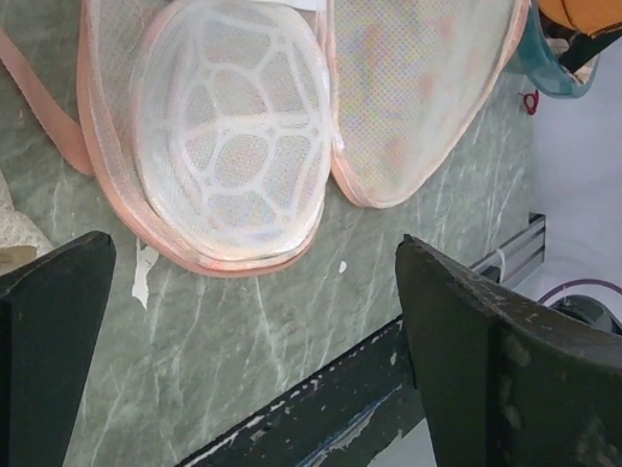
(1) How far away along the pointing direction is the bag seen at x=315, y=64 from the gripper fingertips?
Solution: Close to 17.6 centimeters.
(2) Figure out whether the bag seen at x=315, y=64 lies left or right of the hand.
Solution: Right, that's it.
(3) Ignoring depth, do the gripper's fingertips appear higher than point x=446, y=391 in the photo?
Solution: Yes.
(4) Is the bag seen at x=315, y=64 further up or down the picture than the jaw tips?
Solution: The bag seen at x=315, y=64 is further up in the picture.
